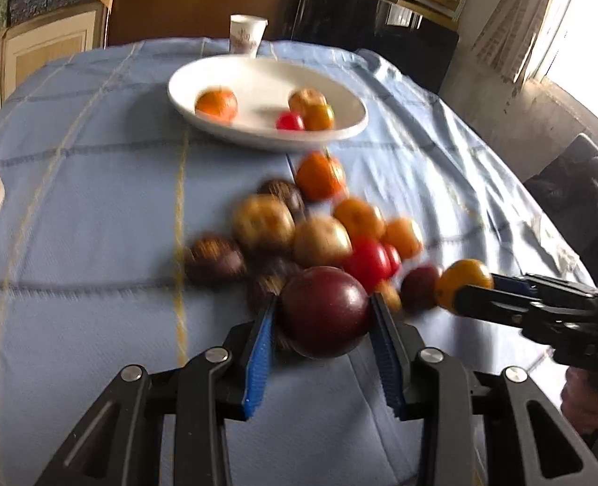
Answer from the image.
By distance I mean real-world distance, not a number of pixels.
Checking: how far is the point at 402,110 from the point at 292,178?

30.3 cm

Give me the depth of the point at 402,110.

44.3 cm

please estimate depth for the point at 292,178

27.2 cm

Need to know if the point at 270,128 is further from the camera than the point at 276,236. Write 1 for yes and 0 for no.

1

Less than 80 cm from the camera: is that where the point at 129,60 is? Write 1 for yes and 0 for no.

1

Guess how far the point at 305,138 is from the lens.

26.0 cm

